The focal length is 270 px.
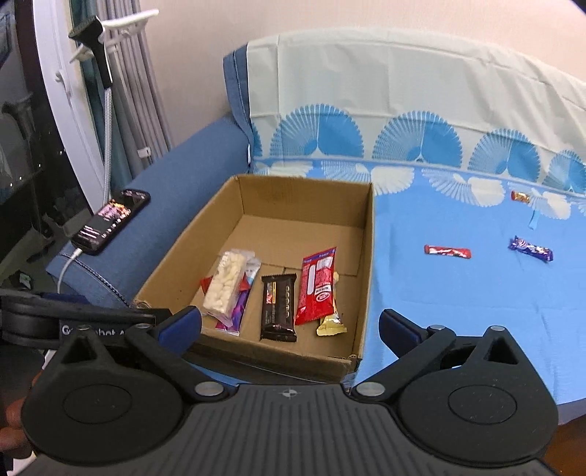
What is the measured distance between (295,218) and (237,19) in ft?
2.500

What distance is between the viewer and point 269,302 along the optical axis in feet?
1.307

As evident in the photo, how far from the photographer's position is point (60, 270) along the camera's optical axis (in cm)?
31.2

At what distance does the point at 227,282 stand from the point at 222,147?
0.414m

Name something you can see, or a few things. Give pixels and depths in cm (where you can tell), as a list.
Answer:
- small orange sweet (519, 196): 58.6 cm
- purple bar (530, 249)
- red bar (447, 251): 49.2 cm
- blue sheet (457, 293): 41.6 cm

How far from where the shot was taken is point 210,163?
1.969 ft

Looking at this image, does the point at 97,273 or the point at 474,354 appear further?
the point at 97,273

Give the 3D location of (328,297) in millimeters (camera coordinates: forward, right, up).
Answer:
(370, 52, -73)

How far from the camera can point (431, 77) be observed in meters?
0.572

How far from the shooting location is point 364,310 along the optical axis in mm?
292

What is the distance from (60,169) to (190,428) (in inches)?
51.59

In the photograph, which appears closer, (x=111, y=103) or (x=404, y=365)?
(x=404, y=365)

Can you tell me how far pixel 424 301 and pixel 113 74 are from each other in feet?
3.330

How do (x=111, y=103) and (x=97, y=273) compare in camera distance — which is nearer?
(x=97, y=273)

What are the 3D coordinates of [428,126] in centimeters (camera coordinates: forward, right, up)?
(64.4, 38.5, 33.2)

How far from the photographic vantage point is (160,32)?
75.2cm

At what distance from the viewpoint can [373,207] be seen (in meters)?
0.412

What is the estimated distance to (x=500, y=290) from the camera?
0.398 meters
